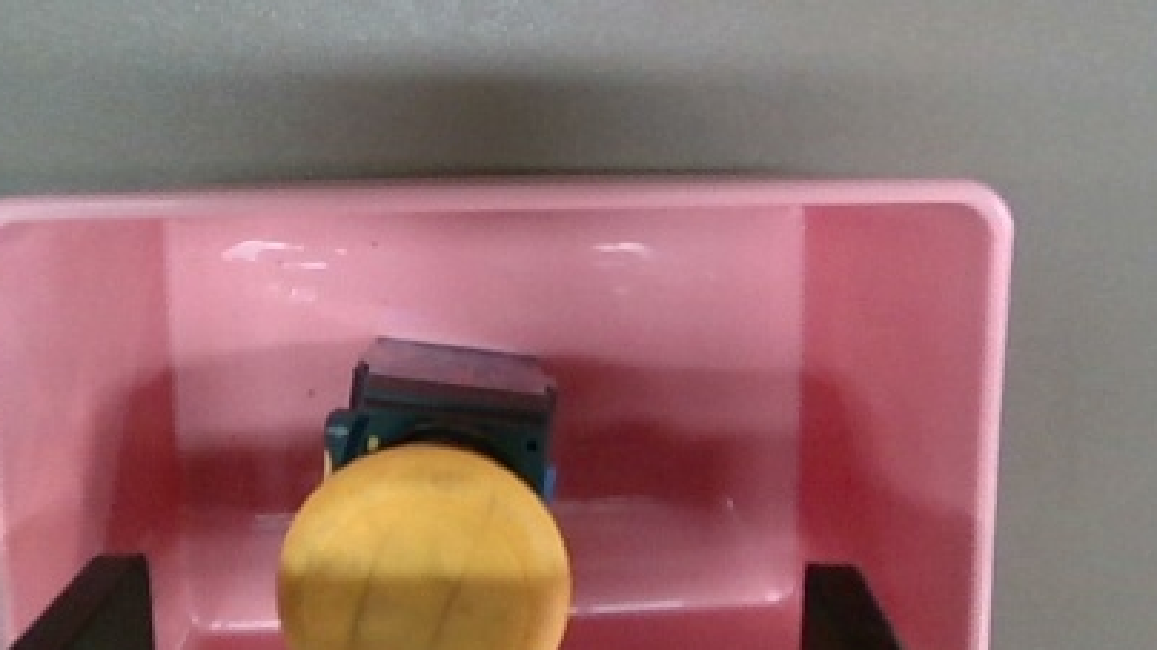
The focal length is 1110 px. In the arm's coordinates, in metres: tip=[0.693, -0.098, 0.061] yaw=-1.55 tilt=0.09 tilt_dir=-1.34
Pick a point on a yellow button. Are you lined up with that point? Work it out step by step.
Yellow button: pixel (419, 591)
Going straight down, the gripper lands at: (487, 591)
Gap right in the picture ≈ -0.009 m
Gap up in the picture ≈ 0.010 m
Picture right, in the arm's axes = (cos(yaw), sin(yaw)) = (cos(-1.55), sin(-1.55)) = (0.021, -1.000)
Picture up, in the arm's axes = (-sin(yaw), cos(yaw)) = (1.000, 0.021)
Move = gap right × picture right + gap up × picture up = -0.009 × (0.021, -1.000) + 0.010 × (1.000, 0.021) = (0.010, 0.009) m
Target = tip + move = (0.693, -0.098) + (0.010, 0.009) = (0.703, -0.089) m
Distance to move = √(0.010² + 0.009²) = 0.013 m
Lined up (within 0.02 m)? 0.013 < 0.02, so yes
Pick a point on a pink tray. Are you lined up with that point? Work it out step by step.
Pink tray: pixel (894, 327)
Going straight down, the gripper lands at: (487, 591)
Gap right in the picture ≈ 0.071 m
Gap up in the picture ≈ 0.033 m
Picture right, in the arm's axes = (cos(yaw), sin(yaw)) = (cos(-1.55), sin(-1.55)) = (0.021, -1.000)
Picture up, in the arm's axes = (-sin(yaw), cos(yaw)) = (1.000, 0.021)
Move = gap right × picture right + gap up × picture up = 0.071 × (0.021, -1.000) + 0.033 × (1.000, 0.021) = (0.034, -0.070) m
Target = tip + move = (0.693, -0.098) + (0.034, -0.070) = (0.727, -0.168) m
Distance to move = √(0.034² + (-0.070)²) = 0.078 m
Lined up (within 0.02 m)? 0.078 ≥ 0.02, so no
